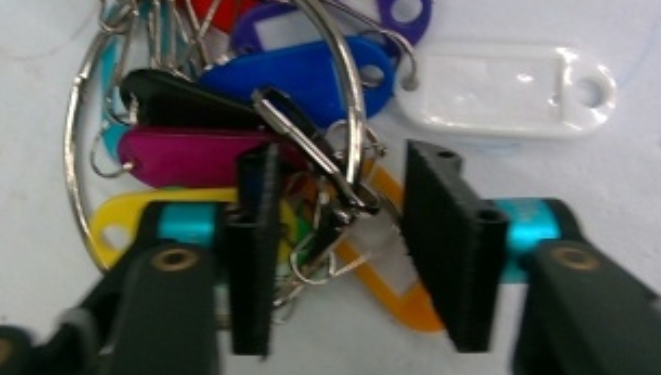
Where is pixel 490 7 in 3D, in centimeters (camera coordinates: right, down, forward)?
(3.8, -4.3, 11.3)

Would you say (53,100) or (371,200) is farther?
(53,100)

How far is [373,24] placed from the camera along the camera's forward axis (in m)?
0.11

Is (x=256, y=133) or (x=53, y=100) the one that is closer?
(x=256, y=133)

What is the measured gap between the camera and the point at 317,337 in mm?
117

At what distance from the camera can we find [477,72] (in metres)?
0.11

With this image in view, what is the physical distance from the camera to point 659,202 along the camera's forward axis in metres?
0.11

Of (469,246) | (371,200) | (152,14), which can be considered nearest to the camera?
(469,246)

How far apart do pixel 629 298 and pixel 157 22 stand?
11.1 cm

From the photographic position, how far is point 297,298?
0.12 metres

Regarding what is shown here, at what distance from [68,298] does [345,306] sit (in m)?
0.08

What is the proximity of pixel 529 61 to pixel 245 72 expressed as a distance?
65 mm

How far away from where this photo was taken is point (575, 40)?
110 mm

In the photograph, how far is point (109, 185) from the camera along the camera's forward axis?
4.94 inches

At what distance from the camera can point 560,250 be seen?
2.63 inches

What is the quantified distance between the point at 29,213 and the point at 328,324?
9.0 centimetres

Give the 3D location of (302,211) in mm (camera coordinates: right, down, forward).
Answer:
(-6, 5, 99)

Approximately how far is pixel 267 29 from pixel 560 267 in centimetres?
7.8

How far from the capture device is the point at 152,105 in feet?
0.34

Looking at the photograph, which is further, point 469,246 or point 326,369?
point 326,369

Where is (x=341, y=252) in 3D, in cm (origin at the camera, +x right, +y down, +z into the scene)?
(0.2, 1.5, 11.5)

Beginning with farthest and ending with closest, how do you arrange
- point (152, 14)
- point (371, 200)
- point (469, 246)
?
point (152, 14) > point (371, 200) > point (469, 246)
